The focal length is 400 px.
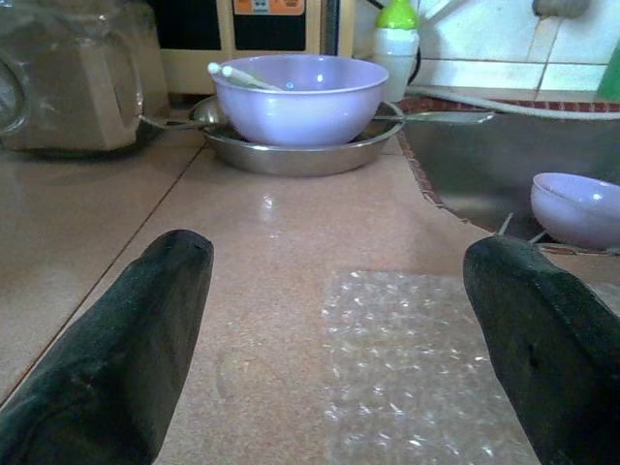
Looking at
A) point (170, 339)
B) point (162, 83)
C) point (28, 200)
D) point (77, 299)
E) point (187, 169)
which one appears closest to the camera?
point (170, 339)

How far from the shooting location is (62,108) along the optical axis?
29.1 cm

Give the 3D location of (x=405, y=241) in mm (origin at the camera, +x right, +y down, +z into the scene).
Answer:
(58, 5, 233)

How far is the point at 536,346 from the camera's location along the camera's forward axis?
0.228ft

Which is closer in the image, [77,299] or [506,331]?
[506,331]

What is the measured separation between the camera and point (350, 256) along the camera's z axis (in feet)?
0.72

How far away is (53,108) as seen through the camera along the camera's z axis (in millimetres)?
291

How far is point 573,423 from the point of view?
0.201 feet

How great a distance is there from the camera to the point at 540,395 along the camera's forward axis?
0.226 ft

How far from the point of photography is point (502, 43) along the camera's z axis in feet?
1.71

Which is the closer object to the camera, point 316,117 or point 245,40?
point 316,117

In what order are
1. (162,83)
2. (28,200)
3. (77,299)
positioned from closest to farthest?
(77,299), (28,200), (162,83)

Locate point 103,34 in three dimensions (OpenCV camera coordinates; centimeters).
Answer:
(-14.5, -14.2, 27.6)

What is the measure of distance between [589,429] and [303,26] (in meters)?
0.40

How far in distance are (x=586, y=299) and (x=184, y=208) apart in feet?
0.79

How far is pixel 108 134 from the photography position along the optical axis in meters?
0.30

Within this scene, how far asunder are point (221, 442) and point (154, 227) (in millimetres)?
151

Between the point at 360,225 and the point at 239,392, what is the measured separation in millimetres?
133

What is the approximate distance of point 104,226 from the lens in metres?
0.25

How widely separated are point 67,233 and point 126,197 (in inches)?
1.98

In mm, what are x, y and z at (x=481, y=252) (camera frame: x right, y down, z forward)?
(41, 4, 92)

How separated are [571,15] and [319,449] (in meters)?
0.55

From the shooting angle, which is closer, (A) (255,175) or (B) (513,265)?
(B) (513,265)
